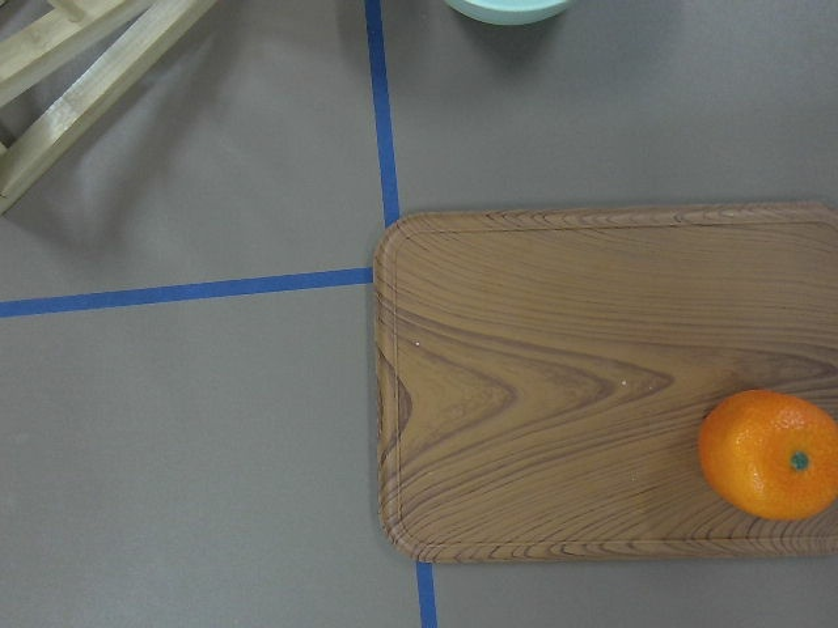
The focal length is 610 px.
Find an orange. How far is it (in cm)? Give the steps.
Location: (766, 444)
Edge pixels: (767, 391), (767, 518)
Size in pixels = 518 - 391 = 127 px
Real size ≈ 6.9 cm
Depth = focal length · real size / size in pixels = 610 · 6.9 / 127 = 33.1 cm
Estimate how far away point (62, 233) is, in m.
0.40
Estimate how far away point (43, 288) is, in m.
0.40
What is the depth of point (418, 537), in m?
0.38
